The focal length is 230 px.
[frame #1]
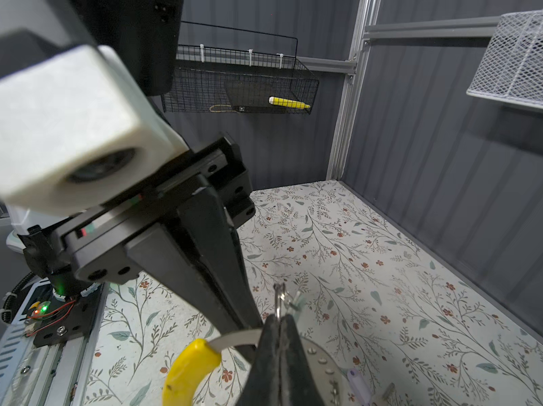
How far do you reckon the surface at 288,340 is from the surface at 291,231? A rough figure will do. About 54 cm.
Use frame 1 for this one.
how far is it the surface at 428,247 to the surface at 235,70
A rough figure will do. About 70 cm.
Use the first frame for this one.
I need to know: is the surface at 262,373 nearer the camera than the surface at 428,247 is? Yes.
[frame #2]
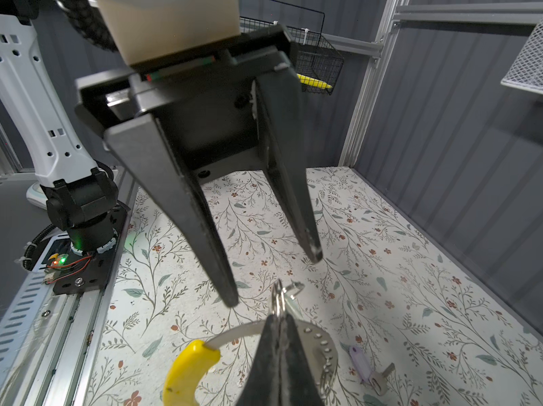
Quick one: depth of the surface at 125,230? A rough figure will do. About 50 cm.
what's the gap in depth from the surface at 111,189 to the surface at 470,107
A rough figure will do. About 10 cm.
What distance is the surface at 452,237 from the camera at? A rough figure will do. About 57 cm.
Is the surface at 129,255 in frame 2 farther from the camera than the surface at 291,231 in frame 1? No.
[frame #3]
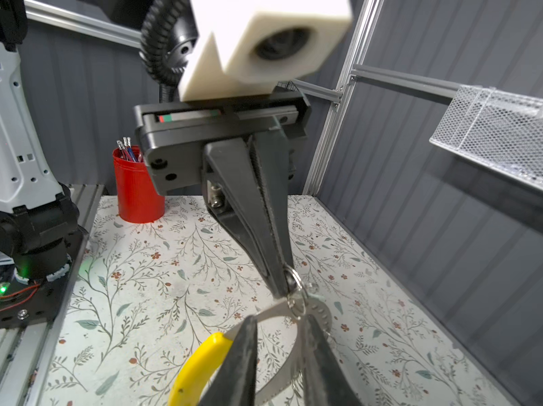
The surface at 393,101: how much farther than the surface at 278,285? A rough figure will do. About 54 cm.
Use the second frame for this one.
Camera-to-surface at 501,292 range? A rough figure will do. About 48 cm.
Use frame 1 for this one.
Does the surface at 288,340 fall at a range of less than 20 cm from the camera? Yes.
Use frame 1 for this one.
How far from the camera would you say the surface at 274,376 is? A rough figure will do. About 6 cm.
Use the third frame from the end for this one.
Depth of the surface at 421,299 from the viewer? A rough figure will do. About 46 cm.
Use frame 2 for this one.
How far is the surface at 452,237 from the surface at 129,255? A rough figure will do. About 75 cm.
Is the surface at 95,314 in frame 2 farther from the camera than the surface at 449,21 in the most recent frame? No.
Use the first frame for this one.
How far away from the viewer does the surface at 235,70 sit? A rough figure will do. About 62 cm.
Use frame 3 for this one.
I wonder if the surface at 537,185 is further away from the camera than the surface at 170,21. Yes.
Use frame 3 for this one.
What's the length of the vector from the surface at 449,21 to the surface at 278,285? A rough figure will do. About 74 cm.
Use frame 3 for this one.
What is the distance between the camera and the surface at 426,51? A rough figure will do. About 57 cm.
